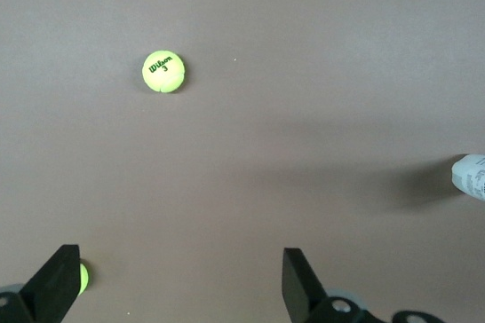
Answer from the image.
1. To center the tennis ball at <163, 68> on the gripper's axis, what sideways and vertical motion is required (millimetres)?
Move the gripper 52mm left and 135mm up.
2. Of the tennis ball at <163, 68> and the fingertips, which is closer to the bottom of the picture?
The fingertips are nearer the bottom of the picture than the tennis ball at <163, 68>.
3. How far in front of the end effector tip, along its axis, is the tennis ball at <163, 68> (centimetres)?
38.7cm along the approach axis.
